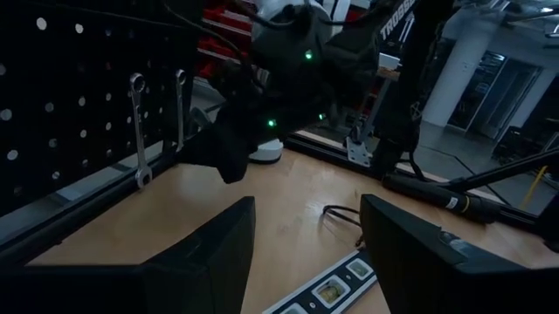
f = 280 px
Question: Which way must the camera pan, right or left, for the peg board at (74, 49) to arrive at the middle of the frame?
[a] right
[b] left
Answer: b

Question: Suppose the image is mirrored across its vertical midline. Is the peg board at (74, 49) then right or left of centre?
[a] right
[b] left
Answer: a

